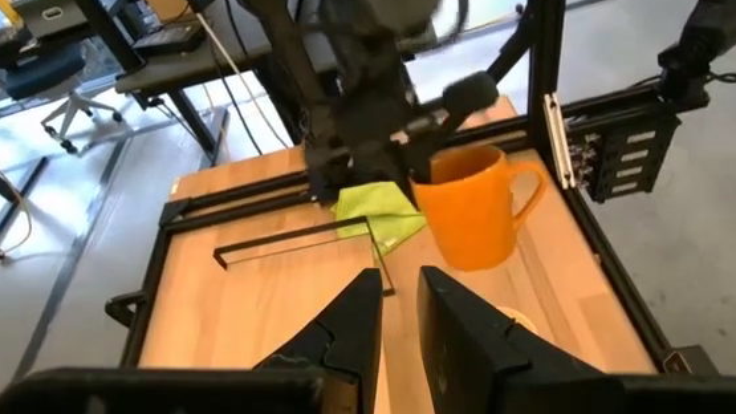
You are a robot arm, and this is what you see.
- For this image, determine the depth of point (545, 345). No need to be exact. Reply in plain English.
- Somewhere near 66 millimetres.
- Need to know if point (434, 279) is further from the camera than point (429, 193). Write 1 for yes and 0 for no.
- 0
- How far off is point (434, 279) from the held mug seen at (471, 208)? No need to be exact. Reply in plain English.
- It's about 323 millimetres.
